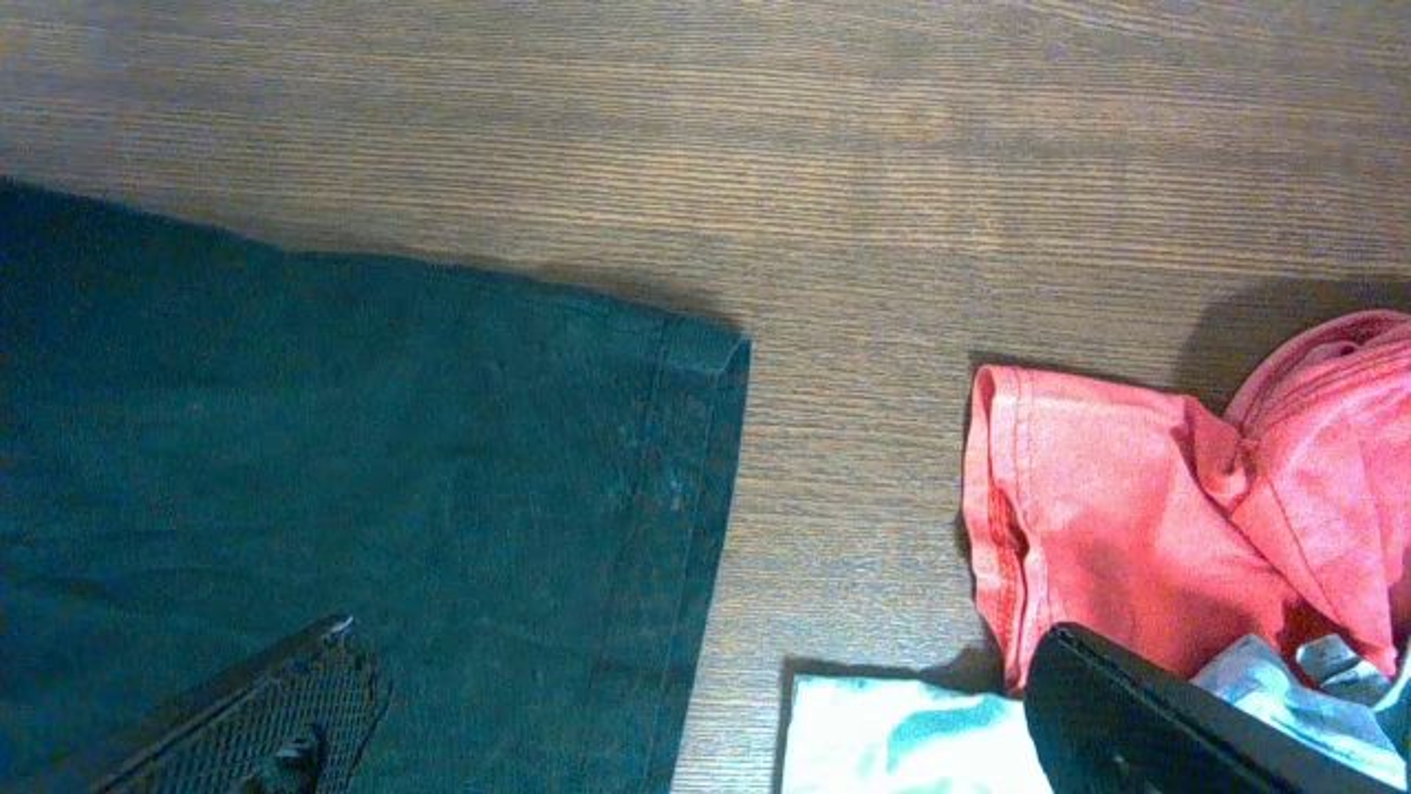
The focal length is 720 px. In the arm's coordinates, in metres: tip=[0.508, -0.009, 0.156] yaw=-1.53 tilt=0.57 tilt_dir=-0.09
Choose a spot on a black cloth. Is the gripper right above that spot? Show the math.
Black cloth: pixel (404, 442)
Where the gripper would land: (663, 557)
Error right in the image ≈ -0.090 m
Error up in the image ≈ 0.039 m
Image right, in the arm's axes = (cos(yaw), sin(yaw)) = (cos(-1.53), sin(-1.53)) = (0.041, -0.999)
Image up, in the arm's axes = (-sin(yaw), cos(yaw)) = (0.999, 0.041)
Move = error right * image right + error up * image up = -0.090 * (0.041, -0.999) + 0.039 * (0.999, 0.041) = (0.035, 0.092) m
New position = tip + move = (0.508, -0.009) + (0.035, 0.092) = (0.543, 0.083) m
Length of the move = sqrt(0.035^2 + 0.092^2) = 0.098 m
Lined up (within 0.02 m)? 0.098 >= 0.02, so no
